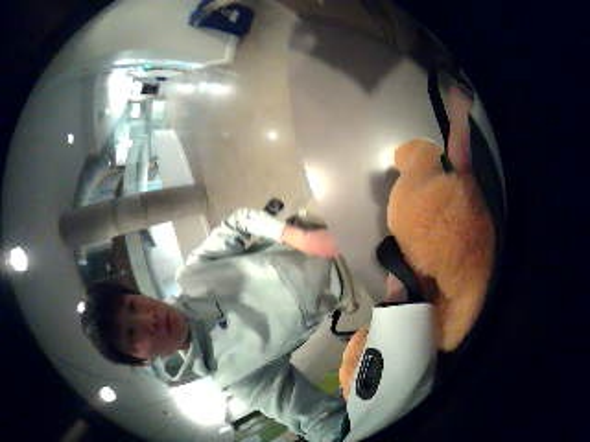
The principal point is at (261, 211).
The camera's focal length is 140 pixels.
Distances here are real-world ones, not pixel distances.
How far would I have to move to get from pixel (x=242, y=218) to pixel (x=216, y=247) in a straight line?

13.3 centimetres

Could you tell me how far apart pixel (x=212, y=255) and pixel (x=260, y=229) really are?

18.6 centimetres

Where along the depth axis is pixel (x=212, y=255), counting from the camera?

44.9 centimetres

